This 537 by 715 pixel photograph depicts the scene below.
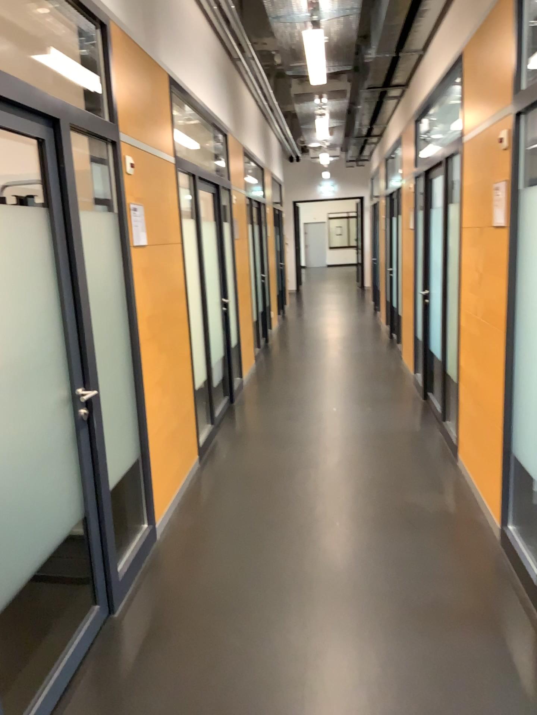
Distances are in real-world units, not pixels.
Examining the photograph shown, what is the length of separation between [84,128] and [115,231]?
642mm

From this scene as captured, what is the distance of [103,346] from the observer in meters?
2.69

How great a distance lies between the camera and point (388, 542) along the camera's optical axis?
3.10 metres

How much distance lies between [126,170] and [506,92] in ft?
6.37

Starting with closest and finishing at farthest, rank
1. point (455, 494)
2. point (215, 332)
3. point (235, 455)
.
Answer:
point (455, 494) < point (235, 455) < point (215, 332)

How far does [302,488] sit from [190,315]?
1.46 metres

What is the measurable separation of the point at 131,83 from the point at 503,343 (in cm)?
236

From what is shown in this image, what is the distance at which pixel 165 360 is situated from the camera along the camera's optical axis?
11.1ft

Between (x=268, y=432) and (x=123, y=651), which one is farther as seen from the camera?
(x=268, y=432)

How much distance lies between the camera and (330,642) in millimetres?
2373

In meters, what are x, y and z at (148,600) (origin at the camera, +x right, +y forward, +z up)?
(-0.54, 2.70, -1.13)

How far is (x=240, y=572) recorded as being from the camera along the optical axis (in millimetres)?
2904

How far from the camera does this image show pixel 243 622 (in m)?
2.52

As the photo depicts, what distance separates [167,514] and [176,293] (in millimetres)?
1270

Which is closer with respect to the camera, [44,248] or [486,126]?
[44,248]

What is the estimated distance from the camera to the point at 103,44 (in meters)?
2.79

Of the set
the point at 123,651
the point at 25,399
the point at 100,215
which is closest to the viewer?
the point at 25,399

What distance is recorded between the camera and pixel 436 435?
466cm

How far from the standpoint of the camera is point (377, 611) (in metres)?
2.55

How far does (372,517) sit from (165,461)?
1205 mm

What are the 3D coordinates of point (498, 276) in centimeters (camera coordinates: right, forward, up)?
(112, 291, 36)

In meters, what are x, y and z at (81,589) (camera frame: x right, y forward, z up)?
(-0.87, 2.80, -1.12)
